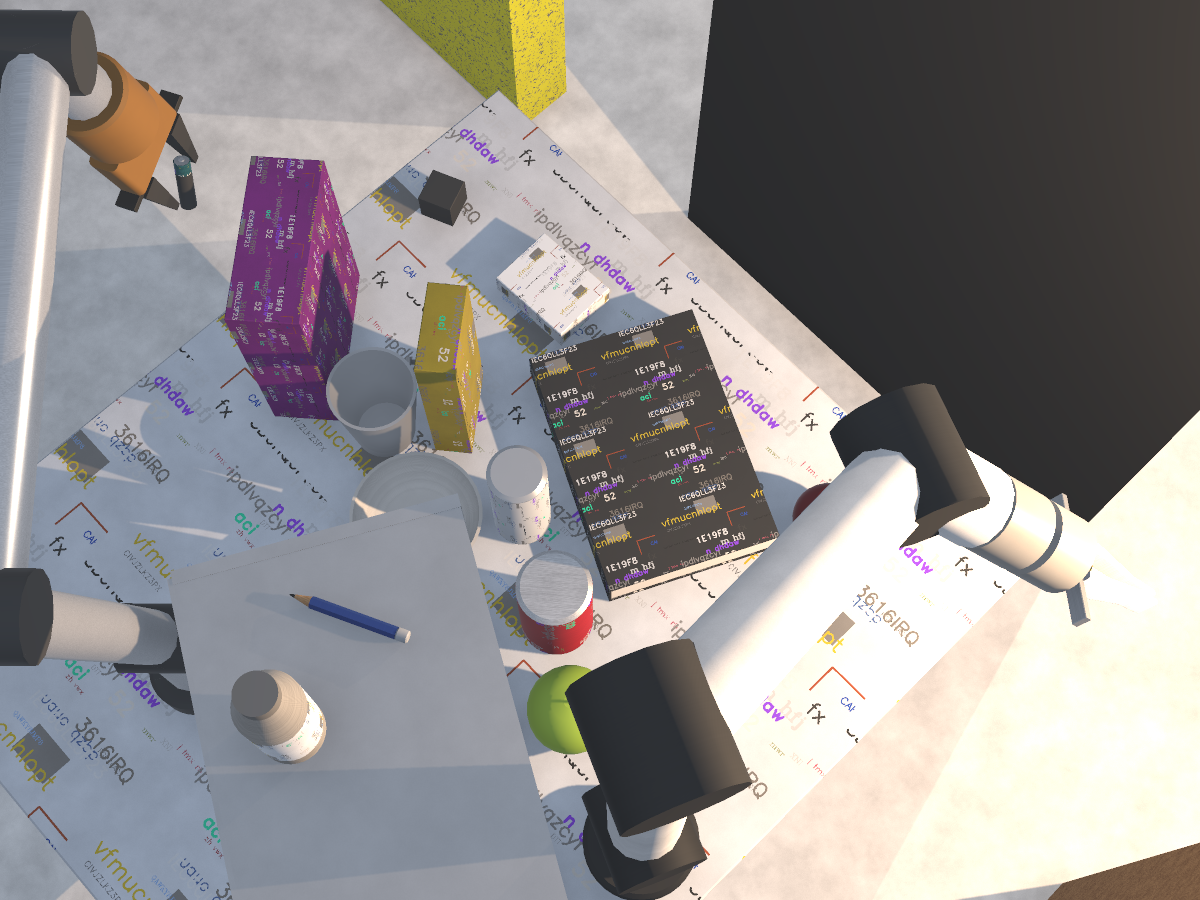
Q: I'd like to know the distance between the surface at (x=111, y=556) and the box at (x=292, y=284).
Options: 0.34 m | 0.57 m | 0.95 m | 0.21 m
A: 0.34 m
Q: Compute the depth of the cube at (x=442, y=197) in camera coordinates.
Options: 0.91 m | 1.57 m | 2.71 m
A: 1.57 m
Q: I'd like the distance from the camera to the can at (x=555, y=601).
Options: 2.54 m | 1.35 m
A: 1.35 m
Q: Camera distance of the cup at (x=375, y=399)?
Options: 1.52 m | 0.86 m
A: 1.52 m
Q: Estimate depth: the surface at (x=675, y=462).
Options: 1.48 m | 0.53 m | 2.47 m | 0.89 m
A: 1.48 m
